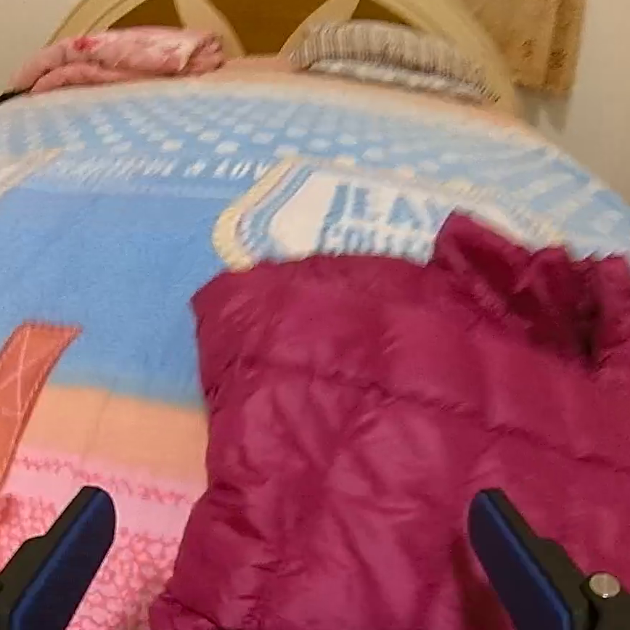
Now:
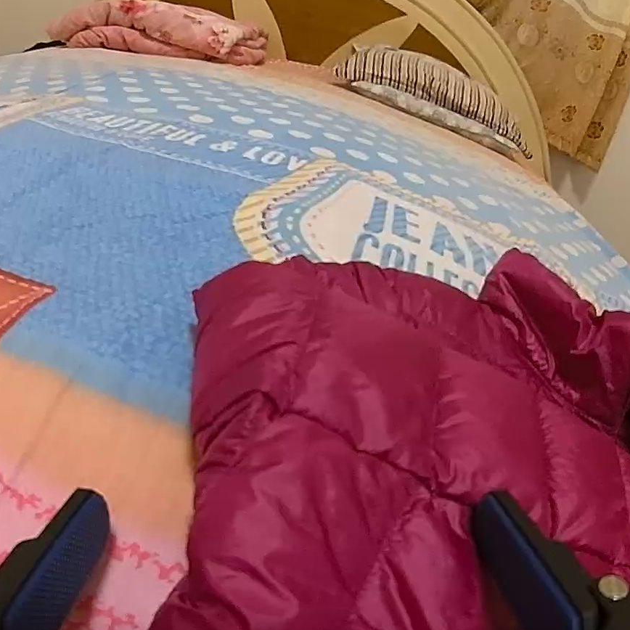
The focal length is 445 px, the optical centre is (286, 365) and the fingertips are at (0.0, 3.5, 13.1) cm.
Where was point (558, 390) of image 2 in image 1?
[507, 324]
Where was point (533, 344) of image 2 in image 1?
[480, 291]
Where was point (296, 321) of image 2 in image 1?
[265, 317]
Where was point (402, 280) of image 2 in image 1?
[353, 264]
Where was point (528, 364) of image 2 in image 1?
[477, 309]
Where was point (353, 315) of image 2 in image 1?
[311, 304]
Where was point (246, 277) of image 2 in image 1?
[222, 289]
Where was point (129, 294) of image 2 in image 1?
[140, 318]
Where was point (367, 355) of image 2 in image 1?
[325, 336]
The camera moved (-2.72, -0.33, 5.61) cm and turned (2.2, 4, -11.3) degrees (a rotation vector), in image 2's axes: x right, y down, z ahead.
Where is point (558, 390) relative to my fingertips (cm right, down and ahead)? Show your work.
Same point in image 1: (507, 324)
Lens distortion: too large to triangulate
Depth ≈ 21.4 cm
Right of the camera ≈ 15.1 cm
Down from the camera ≈ 1.4 cm
Offset = (right, down, depth) - fingertips = (15.1, 1.4, 21.4) - (0.0, 3.5, 13.1) = (15.1, -2.1, 8.3) cm
If I closed now, would that point be between the fingertips? no
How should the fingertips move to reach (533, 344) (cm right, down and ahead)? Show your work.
Same point in image 1: (480, 291)
Lens distortion: too large to triangulate
Depth ≈ 22.9 cm
Right of the camera ≈ 14.3 cm
Down from the camera ≈ -1.2 cm
Offset = (right, down, depth) - fingertips = (14.3, -1.2, 22.9) - (0.0, 3.5, 13.1) = (14.3, -4.7, 9.8) cm
If I closed now, would that point be between the fingertips? no
